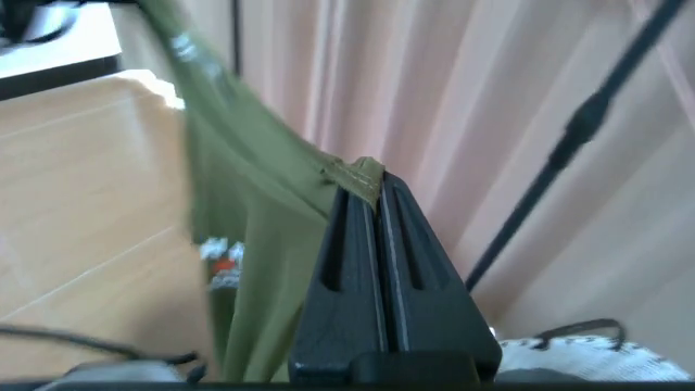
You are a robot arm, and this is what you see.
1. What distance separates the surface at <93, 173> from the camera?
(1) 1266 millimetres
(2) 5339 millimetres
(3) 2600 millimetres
1
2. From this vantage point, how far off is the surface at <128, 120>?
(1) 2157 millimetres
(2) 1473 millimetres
2
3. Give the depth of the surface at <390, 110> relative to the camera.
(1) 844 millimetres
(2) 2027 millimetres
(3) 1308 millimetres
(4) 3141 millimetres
1
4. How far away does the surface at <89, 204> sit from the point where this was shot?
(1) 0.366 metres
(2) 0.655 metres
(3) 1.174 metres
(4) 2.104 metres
3
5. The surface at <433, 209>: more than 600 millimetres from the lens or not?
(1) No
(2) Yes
2
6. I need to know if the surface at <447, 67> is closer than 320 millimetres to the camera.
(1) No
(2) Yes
1
